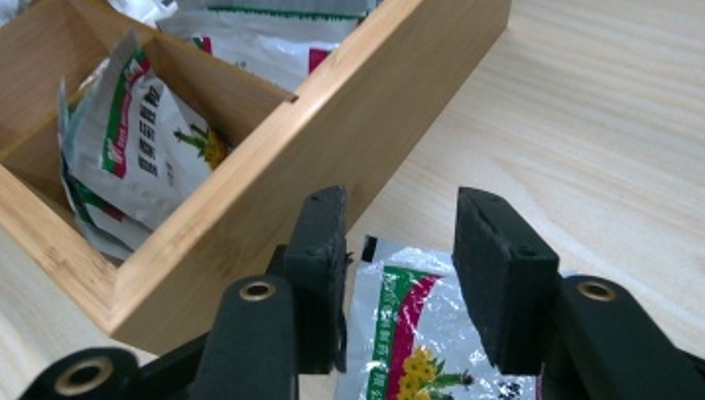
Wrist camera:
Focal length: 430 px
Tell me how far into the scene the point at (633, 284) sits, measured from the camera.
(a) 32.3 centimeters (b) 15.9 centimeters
(b) 15.9 centimeters
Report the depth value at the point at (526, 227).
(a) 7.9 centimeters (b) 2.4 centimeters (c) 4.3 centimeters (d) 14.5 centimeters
(a) 7.9 centimeters
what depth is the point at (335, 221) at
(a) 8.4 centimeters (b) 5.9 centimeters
(a) 8.4 centimeters
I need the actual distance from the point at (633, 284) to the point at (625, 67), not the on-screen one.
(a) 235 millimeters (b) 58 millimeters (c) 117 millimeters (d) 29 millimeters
(c) 117 millimeters
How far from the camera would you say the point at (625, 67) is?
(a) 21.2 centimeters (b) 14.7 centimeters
(a) 21.2 centimeters
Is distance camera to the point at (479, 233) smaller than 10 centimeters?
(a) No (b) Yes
(b) Yes
